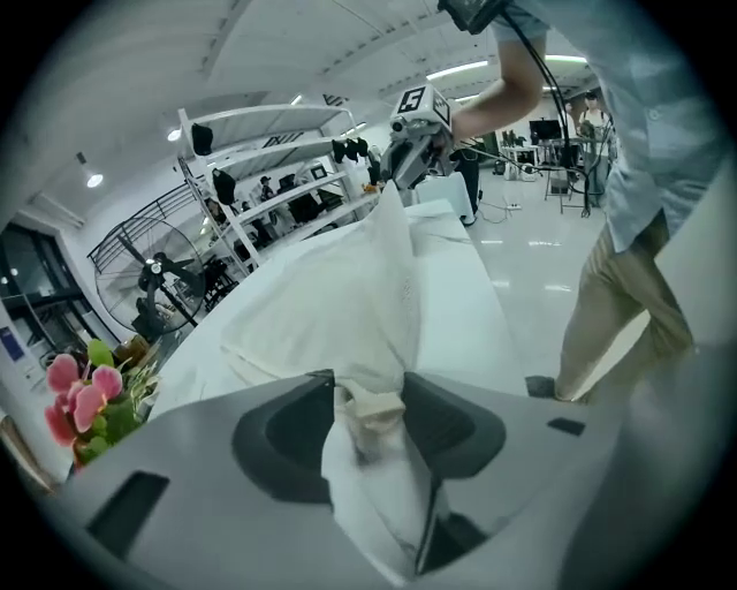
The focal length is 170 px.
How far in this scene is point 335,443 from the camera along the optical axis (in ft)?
0.305

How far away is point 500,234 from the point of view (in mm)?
1537

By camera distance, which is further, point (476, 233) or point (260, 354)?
point (476, 233)

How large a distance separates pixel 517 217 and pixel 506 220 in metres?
0.210

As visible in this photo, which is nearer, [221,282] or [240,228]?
[240,228]

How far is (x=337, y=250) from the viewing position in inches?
15.77

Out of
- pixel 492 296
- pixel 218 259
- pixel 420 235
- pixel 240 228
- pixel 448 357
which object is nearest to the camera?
pixel 448 357

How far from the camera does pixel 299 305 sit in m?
0.256

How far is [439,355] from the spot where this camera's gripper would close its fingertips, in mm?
47

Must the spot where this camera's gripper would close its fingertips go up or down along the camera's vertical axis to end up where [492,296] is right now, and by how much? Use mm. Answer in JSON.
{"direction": "up", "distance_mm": 48}

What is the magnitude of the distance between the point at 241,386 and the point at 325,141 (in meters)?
2.205

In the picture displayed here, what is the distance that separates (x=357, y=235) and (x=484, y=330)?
0.376 metres

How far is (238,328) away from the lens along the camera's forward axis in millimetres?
272

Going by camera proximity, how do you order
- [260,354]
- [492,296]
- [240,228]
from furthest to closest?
[240,228] → [260,354] → [492,296]

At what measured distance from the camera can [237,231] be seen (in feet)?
3.349

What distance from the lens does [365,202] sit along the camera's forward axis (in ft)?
7.062

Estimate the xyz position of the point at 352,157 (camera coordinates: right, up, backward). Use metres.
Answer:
(-0.181, 1.647, -1.833)

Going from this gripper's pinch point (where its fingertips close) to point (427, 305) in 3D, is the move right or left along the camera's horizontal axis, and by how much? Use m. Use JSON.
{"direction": "right", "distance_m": 0.051}

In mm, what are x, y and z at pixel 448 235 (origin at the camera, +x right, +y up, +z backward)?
(134, 91, -265)

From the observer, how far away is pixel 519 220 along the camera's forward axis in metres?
1.604

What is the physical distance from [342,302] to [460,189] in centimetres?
190.5

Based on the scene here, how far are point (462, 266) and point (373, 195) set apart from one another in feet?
8.061

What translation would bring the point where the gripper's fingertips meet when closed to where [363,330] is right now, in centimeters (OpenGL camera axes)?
(-1.2, 1.4, -6.0)

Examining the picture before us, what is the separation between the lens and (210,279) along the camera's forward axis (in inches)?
75.20

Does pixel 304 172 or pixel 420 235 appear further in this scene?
pixel 304 172

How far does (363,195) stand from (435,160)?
2586 mm

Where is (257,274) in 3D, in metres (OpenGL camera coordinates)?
(-0.379, 0.054, -0.539)
